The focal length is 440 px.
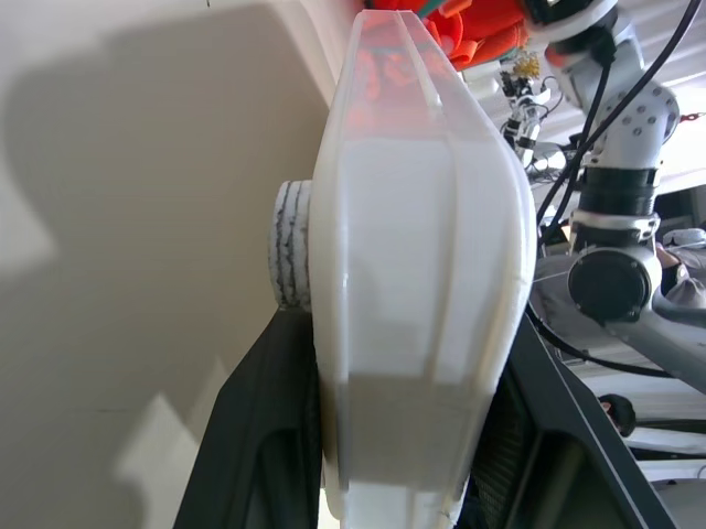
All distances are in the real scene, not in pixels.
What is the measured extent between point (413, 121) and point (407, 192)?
1.5cm

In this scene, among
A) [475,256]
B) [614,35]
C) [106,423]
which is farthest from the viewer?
[614,35]

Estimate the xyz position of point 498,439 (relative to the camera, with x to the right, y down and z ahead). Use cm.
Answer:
(2.2, 2.6, 6.5)

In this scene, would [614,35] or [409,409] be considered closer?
[409,409]

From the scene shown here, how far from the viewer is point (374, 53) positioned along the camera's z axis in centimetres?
10.8

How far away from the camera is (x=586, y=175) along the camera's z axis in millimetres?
357

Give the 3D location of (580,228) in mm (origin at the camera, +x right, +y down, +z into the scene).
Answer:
(193, -32, 365)

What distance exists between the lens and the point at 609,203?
346 mm

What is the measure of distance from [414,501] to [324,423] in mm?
24

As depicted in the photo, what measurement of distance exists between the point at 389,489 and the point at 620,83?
14.31 inches

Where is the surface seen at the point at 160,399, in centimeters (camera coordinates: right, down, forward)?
(-3.9, 2.7, 8.8)

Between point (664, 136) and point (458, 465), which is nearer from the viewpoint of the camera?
point (458, 465)

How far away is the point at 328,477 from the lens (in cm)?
7.7

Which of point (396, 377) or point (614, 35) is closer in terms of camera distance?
point (396, 377)

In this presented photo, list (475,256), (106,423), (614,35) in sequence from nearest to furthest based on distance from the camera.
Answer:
(475,256) < (106,423) < (614,35)

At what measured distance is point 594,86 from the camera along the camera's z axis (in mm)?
330

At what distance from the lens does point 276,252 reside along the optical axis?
70 millimetres

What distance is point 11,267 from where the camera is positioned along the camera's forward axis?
7.2cm

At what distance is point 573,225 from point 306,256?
363mm

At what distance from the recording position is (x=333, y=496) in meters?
0.08

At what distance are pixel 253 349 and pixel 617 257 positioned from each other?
0.36m

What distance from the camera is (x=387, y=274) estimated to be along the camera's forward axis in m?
0.06
